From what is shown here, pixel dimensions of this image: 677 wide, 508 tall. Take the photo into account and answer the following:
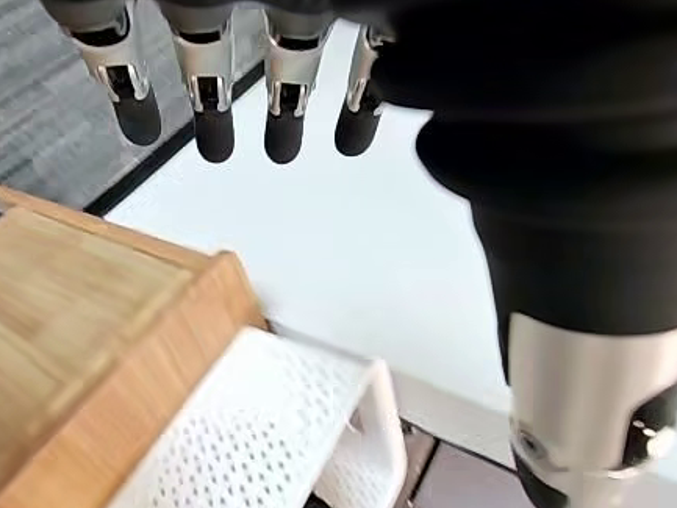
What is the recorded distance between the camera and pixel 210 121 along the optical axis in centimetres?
16.5

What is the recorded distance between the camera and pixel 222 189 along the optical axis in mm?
756

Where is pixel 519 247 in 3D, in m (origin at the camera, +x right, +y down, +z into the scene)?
(0.023, -0.001, 0.065)

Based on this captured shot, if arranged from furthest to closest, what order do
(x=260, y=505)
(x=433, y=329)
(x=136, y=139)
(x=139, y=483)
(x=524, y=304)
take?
1. (x=433, y=329)
2. (x=139, y=483)
3. (x=260, y=505)
4. (x=136, y=139)
5. (x=524, y=304)

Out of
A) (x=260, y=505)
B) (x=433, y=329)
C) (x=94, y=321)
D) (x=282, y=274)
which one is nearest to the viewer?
(x=260, y=505)

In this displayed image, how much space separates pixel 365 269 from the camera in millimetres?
572

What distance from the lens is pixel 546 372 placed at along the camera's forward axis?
7.5 cm

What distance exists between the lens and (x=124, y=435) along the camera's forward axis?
363 mm

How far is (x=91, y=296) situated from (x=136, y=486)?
173mm

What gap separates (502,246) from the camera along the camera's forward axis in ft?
0.222

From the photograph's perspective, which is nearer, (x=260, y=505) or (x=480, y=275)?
(x=260, y=505)

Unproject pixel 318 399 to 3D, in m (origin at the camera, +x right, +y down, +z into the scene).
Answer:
(-0.017, 0.116, 0.388)

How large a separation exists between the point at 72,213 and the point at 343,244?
0.323m

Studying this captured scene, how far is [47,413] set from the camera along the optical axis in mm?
339

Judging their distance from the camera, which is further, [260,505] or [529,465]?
[260,505]

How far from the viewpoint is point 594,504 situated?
0.284 feet

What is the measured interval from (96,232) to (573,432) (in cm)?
52.2

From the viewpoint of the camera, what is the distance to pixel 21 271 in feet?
1.594

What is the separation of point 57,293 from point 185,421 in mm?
180

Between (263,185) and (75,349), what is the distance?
1.367 feet

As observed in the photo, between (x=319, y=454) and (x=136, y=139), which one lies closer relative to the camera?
(x=136, y=139)

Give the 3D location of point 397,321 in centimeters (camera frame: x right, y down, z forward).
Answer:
(6.0, 6.9, 50.6)

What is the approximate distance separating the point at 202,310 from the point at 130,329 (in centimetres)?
6.1
